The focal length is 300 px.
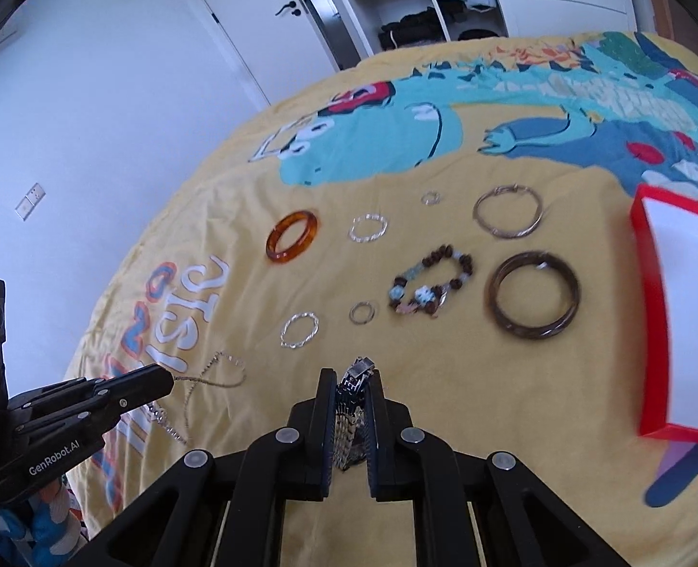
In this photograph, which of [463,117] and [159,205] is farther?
[159,205]

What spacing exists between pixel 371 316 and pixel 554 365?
14.8 cm

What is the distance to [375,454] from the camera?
0.234 feet

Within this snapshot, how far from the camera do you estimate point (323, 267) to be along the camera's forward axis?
301 millimetres

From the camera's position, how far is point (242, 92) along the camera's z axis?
6.160 feet

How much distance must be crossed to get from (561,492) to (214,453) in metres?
0.27

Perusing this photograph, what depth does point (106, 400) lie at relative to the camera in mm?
108

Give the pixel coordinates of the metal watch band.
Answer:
(350, 426)

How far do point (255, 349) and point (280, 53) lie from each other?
78.94 inches

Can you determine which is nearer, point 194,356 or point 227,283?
point 194,356

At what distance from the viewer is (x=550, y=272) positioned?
196mm

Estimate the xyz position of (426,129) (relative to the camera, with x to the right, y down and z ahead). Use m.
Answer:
(0.116, -0.235, 0.395)

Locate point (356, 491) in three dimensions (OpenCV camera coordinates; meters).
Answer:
(0.005, 0.134, 0.158)

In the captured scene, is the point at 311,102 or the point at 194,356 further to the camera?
the point at 311,102

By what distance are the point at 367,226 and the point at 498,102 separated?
33.1 cm

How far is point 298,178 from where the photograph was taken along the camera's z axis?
0.44m

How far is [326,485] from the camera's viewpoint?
6.4 centimetres

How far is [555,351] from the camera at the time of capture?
162mm
